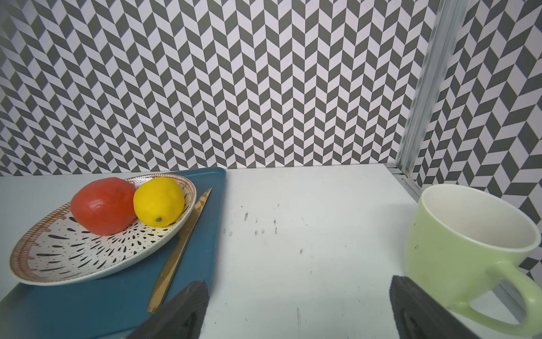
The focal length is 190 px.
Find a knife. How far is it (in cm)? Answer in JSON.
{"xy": [166, 274], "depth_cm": 22.9}
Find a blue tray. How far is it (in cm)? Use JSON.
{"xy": [94, 308], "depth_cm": 20.8}
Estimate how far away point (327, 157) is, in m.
0.49
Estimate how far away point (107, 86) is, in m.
0.40
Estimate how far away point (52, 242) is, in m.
0.25
